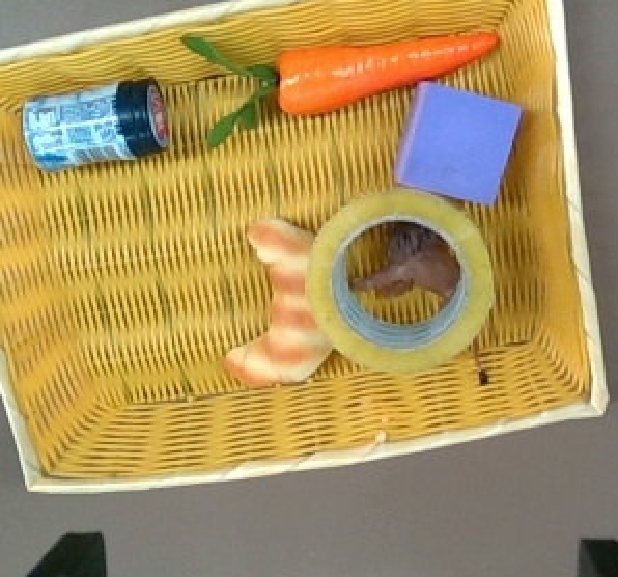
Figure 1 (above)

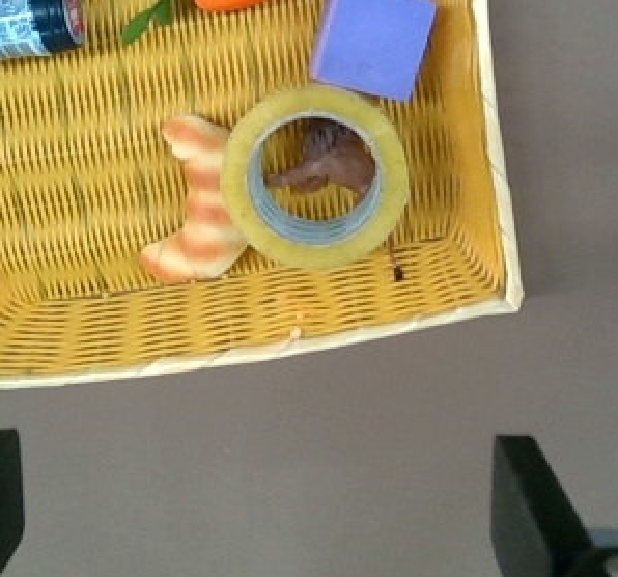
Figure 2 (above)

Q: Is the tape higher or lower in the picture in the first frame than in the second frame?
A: Lower
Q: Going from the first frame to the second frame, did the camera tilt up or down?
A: Down
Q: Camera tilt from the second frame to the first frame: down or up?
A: Up
